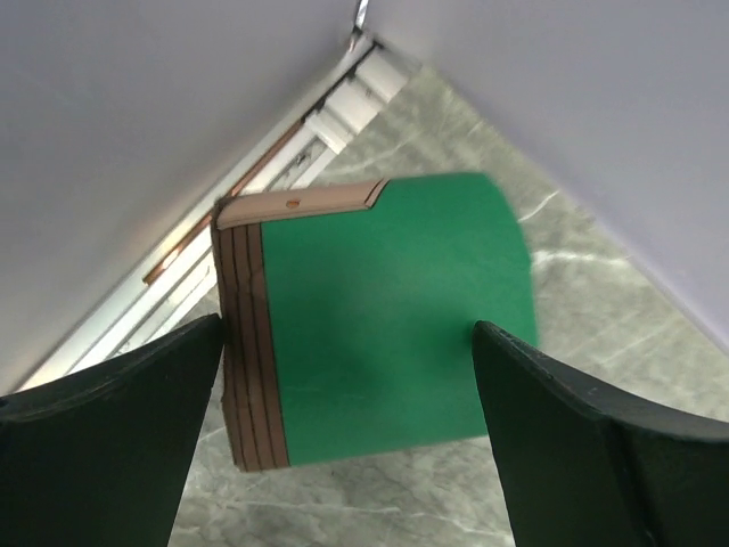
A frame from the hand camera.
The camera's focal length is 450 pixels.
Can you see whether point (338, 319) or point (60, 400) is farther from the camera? point (338, 319)
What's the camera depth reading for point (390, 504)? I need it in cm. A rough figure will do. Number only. 25
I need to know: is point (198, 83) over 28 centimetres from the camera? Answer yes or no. no
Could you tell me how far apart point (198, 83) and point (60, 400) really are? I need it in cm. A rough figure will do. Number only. 13
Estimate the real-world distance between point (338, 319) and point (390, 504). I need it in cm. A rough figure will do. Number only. 15
